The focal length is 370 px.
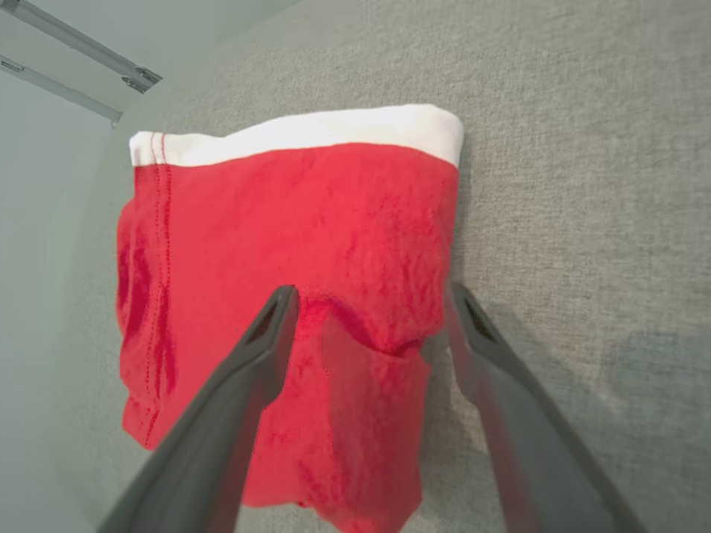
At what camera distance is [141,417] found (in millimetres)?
172

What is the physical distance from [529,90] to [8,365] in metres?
0.893

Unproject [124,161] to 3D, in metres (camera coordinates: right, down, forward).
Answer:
(-0.260, -0.118, 0.408)

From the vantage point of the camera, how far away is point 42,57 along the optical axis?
0.775 metres

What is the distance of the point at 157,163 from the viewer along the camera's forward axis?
0.178 m

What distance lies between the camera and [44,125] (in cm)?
76.0

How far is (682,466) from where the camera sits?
0.094 m

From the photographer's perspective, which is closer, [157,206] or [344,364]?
[344,364]

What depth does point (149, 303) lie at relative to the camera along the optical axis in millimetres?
177

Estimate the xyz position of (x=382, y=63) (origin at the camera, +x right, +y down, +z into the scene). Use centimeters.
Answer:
(1.5, -11.3, 20.1)

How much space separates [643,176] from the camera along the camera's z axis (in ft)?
0.376

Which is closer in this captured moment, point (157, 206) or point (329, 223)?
point (329, 223)

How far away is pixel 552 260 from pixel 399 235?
0.174 ft

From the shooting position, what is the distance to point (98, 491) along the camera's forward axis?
28.9 centimetres

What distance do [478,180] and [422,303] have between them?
0.061 meters

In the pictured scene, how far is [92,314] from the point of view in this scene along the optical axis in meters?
0.352

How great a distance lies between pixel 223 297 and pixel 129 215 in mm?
78

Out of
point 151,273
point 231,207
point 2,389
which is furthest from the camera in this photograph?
point 2,389

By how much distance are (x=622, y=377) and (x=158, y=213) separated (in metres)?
0.197

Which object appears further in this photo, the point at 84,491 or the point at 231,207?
the point at 84,491

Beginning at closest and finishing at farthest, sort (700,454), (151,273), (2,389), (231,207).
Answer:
(700,454), (231,207), (151,273), (2,389)

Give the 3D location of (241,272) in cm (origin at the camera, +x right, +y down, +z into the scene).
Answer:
(-4.7, 0.2, 15.2)
